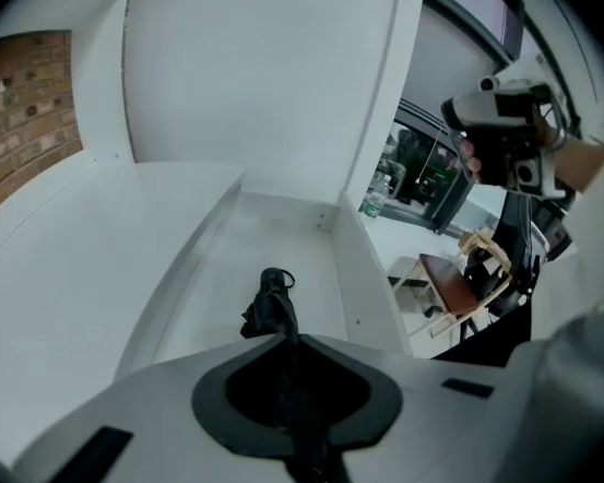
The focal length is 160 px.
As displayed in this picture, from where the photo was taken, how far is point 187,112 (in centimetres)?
48.6

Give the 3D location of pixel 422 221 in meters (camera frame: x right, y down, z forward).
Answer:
(0.947, -0.169, 1.159)

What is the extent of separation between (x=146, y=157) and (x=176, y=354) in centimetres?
92.0

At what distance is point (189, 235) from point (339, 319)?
0.855ft

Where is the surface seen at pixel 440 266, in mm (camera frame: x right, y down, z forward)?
(775, 125, 773)

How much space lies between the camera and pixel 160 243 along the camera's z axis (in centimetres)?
14.9

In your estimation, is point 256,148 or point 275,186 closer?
point 256,148

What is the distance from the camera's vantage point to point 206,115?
1.675 ft

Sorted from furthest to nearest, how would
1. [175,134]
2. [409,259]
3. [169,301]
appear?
[409,259] > [175,134] > [169,301]

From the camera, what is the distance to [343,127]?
58.8 centimetres

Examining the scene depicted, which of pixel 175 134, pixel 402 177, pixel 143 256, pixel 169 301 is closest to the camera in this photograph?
pixel 143 256

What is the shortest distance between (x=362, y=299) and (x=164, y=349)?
0.988ft

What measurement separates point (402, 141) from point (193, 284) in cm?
137.9

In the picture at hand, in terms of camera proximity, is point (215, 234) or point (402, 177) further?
point (402, 177)

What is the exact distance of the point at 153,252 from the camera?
137 millimetres

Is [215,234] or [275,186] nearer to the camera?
[215,234]

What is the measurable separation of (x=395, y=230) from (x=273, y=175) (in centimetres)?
85.7

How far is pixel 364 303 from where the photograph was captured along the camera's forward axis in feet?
0.735

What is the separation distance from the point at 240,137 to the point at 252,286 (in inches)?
24.27

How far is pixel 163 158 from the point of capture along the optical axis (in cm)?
59.2

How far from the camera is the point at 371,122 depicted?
0.567m

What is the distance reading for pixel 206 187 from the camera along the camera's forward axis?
0.256 meters

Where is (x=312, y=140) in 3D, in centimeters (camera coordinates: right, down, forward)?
(4.9, -41.1, 61.8)
